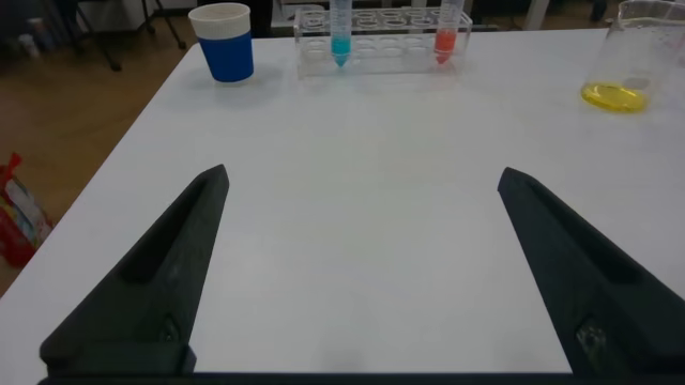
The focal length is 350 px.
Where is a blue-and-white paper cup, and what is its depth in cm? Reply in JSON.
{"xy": [219, 20], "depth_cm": 41.3}
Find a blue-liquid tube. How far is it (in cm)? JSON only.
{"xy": [338, 37], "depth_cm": 46.9}
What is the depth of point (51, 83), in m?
2.14
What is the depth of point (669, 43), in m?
0.36
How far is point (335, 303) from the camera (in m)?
0.24
